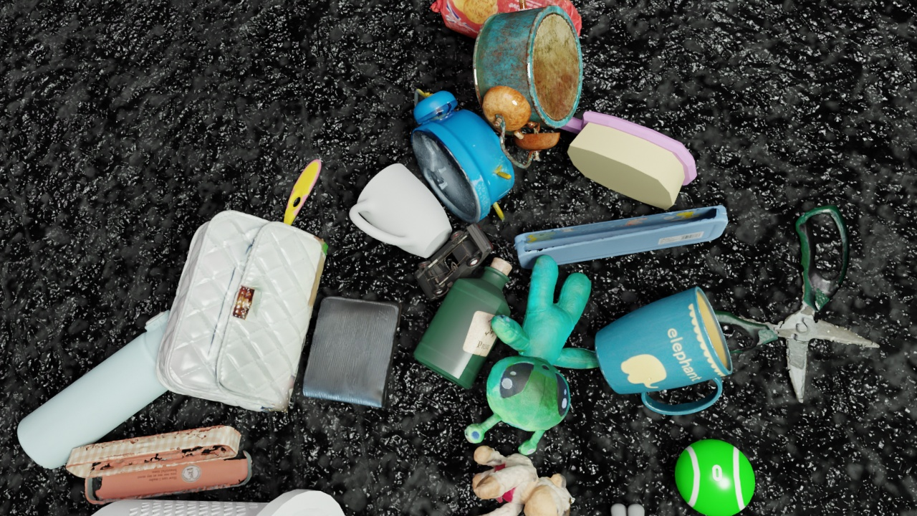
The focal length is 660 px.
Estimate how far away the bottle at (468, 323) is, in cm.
66.4
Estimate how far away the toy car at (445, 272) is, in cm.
69.4
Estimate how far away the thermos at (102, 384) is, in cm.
70.6
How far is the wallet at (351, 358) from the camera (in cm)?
69.5
